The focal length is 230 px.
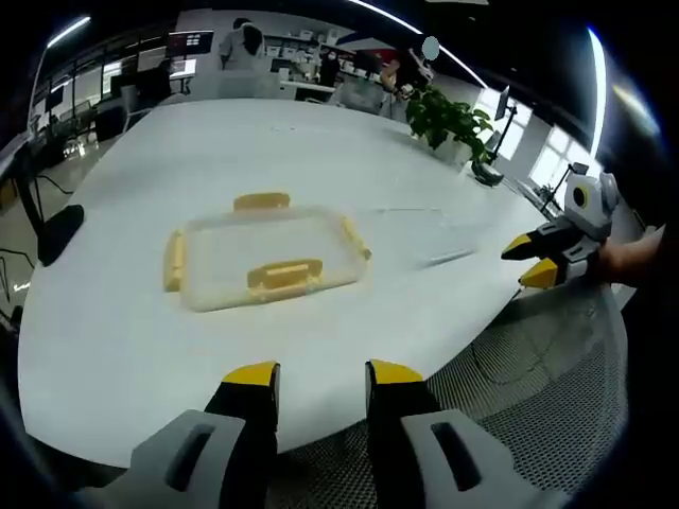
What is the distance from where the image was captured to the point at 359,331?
17.9 cm

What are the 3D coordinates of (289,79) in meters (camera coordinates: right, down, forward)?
(-0.951, -3.952, 3.754)

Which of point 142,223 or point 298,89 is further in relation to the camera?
point 298,89

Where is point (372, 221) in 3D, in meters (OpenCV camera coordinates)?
(0.055, -0.048, 0.296)

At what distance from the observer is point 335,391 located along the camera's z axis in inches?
5.46

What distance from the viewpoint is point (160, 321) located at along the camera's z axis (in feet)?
0.438

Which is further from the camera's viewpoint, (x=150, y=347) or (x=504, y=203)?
(x=504, y=203)

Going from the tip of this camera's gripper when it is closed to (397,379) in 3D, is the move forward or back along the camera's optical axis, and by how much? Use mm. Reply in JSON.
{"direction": "back", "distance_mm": 37}

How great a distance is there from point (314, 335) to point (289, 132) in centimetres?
51.2

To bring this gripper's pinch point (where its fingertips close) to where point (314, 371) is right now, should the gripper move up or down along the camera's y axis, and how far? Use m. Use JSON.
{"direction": "down", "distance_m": 0.032}

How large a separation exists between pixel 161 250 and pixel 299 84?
318.2 cm

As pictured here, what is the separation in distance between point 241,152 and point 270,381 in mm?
394

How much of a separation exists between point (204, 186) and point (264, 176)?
93 mm

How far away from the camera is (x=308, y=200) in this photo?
0.291 m

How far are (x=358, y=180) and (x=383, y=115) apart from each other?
148.5cm

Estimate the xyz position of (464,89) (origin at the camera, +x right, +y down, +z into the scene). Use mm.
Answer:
(3495, -4430, 3888)

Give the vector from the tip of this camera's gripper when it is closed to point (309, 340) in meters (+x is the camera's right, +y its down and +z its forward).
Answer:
(-0.015, 0.013, 0.038)

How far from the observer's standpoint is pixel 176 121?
470 mm

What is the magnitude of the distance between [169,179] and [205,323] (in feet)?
0.818

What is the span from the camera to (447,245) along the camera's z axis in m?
0.310

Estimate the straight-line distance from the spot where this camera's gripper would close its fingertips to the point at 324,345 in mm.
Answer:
42

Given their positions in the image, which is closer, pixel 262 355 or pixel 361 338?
pixel 262 355

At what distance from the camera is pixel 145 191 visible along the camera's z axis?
228 mm

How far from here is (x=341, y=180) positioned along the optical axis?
14.07 inches

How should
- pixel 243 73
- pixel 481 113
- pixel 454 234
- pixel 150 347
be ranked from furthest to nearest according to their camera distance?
pixel 243 73 > pixel 481 113 > pixel 454 234 > pixel 150 347

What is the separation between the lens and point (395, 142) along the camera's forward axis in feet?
2.317

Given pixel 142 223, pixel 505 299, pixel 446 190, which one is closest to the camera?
pixel 142 223
